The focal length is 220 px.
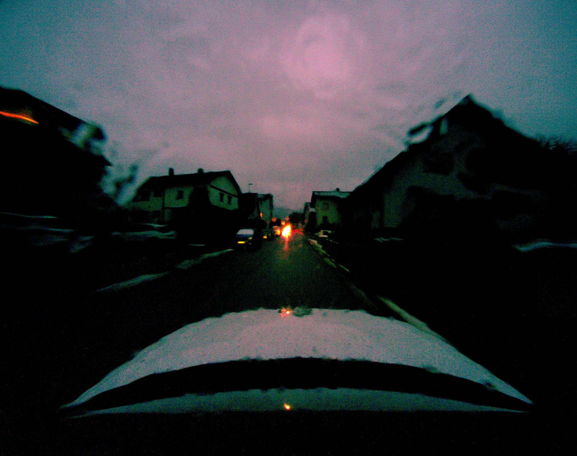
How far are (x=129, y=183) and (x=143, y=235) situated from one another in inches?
858

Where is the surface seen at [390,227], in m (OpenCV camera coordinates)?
(6.37, 0.06, 14.09)

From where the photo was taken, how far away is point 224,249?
49.6 feet

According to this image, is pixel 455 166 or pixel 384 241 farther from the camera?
pixel 455 166

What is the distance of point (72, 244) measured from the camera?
791cm

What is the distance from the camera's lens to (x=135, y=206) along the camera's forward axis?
96.0ft

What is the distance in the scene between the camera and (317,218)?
45.4 metres

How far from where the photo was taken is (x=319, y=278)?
6575 mm

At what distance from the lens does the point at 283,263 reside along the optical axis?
926cm

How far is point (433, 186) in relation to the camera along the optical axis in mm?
14225

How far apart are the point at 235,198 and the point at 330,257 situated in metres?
24.8

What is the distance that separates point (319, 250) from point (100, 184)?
1640 centimetres

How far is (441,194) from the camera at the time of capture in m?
14.2

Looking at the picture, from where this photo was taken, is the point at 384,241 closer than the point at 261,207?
Yes

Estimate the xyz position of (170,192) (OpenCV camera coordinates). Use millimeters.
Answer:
(-15714, -4382, 27873)

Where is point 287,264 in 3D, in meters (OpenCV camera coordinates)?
(-0.20, 1.55, 9.00)

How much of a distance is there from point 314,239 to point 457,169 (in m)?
13.0

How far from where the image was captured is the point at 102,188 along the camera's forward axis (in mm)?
15527

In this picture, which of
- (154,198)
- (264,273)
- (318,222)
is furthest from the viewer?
(318,222)

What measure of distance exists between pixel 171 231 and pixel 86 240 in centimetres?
526

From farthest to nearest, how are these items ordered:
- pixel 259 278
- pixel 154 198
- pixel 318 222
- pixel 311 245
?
pixel 318 222
pixel 154 198
pixel 311 245
pixel 259 278

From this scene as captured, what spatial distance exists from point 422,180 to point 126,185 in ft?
114

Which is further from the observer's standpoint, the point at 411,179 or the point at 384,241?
the point at 411,179
